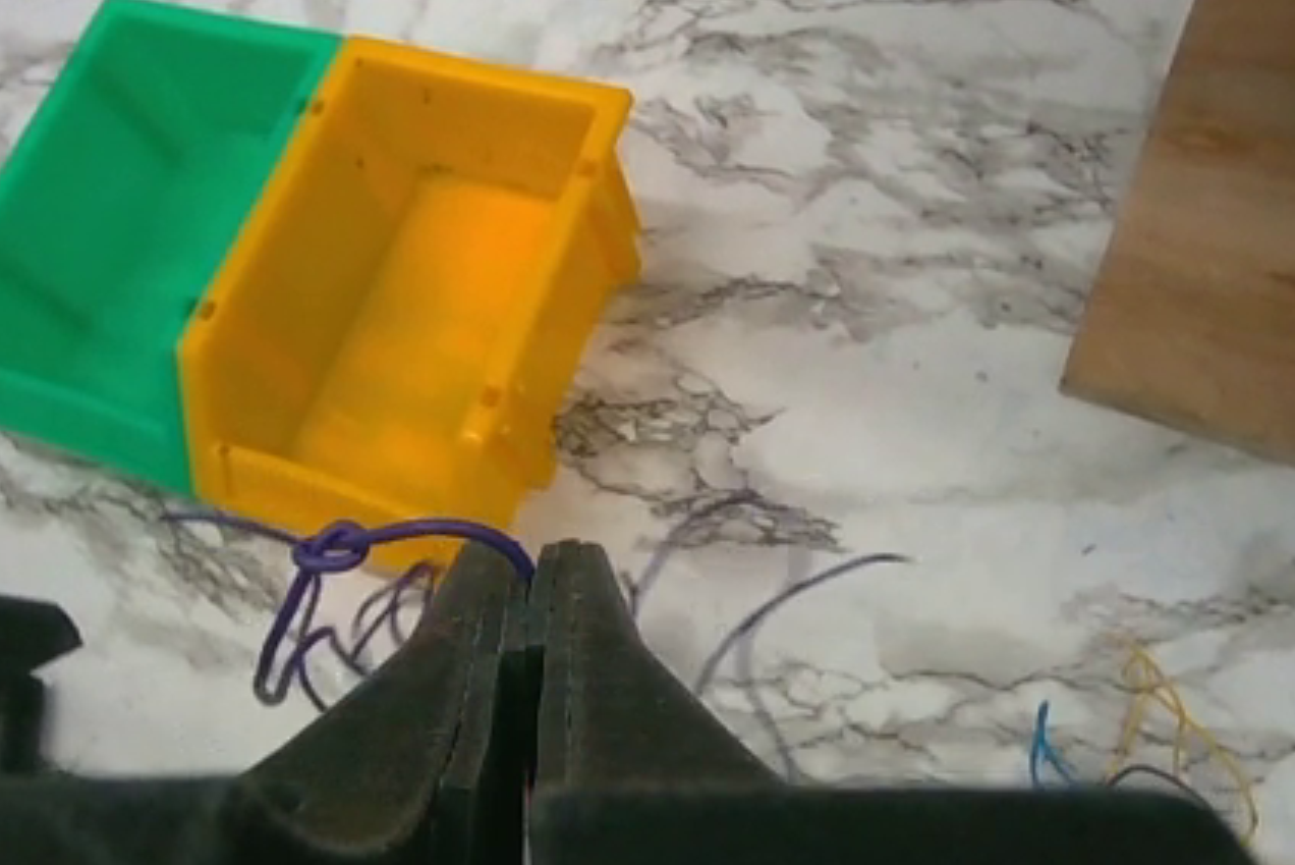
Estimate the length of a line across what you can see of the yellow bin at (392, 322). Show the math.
Physical size ~ 12.9 cm
Edges: (246, 224), (575, 363)
Apparent size = sqrt((575 - 246)**2 + (363 - 224)**2) = 357 px
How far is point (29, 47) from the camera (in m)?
0.619
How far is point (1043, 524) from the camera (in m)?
0.406
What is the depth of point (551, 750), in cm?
8.3
